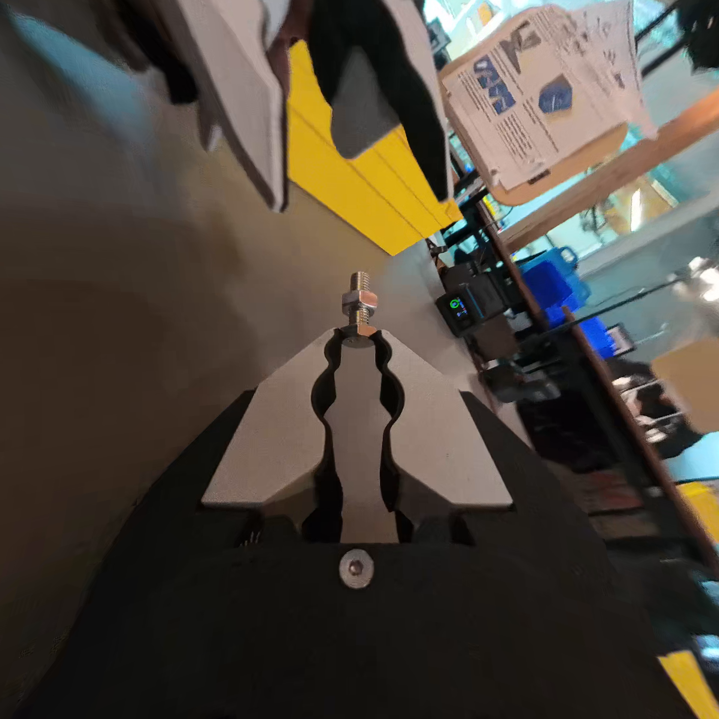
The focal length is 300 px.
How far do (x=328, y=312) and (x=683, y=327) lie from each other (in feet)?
13.769

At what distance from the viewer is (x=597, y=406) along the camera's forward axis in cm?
141.2

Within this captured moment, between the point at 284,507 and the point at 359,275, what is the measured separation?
111 millimetres

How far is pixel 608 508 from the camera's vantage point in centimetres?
269.7

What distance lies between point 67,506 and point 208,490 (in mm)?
62

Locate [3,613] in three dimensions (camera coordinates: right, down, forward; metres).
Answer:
(-0.089, 0.064, 0.075)

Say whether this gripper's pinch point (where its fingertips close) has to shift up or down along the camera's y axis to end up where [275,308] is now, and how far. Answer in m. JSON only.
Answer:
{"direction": "up", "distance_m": 0.021}

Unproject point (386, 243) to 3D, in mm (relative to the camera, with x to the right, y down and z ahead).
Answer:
(36, -154, 401)

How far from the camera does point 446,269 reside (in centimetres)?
71.8

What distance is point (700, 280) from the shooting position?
1.247 metres

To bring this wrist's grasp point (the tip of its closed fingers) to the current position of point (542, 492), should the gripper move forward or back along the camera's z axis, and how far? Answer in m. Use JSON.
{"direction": "back", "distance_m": 0.087}

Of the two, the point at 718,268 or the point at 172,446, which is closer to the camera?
the point at 172,446

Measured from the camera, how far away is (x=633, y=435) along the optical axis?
1.326 metres

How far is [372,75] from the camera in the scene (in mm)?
127

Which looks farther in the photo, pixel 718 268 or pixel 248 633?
pixel 718 268

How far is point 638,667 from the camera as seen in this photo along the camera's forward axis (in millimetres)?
43

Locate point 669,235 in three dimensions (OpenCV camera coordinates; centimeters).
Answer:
(322.1, -129.0, 313.6)

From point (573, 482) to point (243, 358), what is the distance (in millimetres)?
4150

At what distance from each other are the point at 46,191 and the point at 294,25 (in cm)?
13.3

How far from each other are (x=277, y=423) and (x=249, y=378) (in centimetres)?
8.7

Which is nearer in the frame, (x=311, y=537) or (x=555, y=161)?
(x=311, y=537)

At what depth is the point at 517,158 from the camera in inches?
22.79

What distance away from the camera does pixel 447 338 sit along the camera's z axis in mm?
470

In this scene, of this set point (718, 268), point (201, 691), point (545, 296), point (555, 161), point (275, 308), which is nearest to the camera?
point (201, 691)

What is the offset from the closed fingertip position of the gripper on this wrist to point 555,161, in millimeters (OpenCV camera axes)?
(364, -354, 406)

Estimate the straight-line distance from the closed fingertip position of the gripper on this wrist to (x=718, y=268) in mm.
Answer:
1833

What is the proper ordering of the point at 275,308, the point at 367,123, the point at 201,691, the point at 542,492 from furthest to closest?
the point at 275,308 → the point at 367,123 → the point at 542,492 → the point at 201,691
